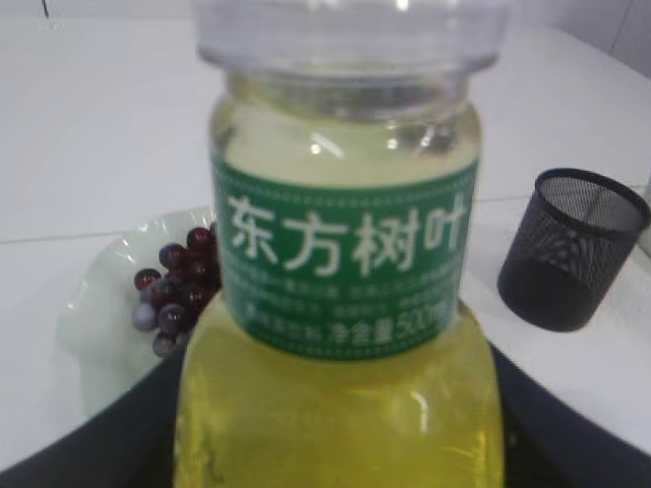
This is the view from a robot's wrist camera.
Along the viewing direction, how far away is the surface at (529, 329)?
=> About 40.6 centimetres.
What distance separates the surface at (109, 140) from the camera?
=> About 57.1 centimetres.
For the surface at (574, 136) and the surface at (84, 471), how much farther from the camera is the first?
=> About 62.7 centimetres.
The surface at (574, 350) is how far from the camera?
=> About 39.3 centimetres.
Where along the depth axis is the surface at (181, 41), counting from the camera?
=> About 83.4 centimetres.
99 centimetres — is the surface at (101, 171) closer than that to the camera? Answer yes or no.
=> Yes.
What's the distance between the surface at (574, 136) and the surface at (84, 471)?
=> About 74.4 centimetres.
